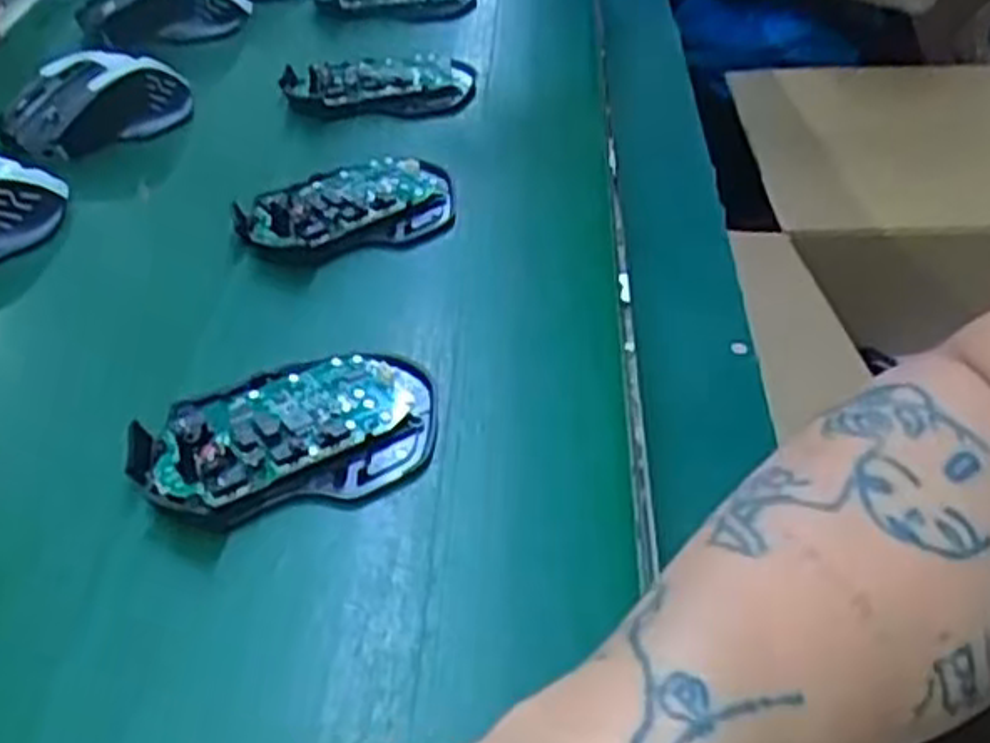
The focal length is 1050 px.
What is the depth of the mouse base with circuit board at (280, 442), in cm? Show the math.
Edge pixels: (125, 471), (436, 406)
Actual span ≈ 11.7 cm
Apparent span = √((436 - 125)² + (471 - 406)²) = 318 px
Distance = focal length · actual span / apparent span = 1050 · 11.7 / 318 = 38.6 cm
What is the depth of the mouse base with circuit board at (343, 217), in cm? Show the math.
Edge pixels: (235, 233), (453, 190)
Actual span ≈ 11.0 cm
Apparent span = √((453 - 235)² + (233 - 190)²) = 222 px
Distance = focal length · actual span / apparent span = 1050 · 11.0 / 222 = 52.0 cm
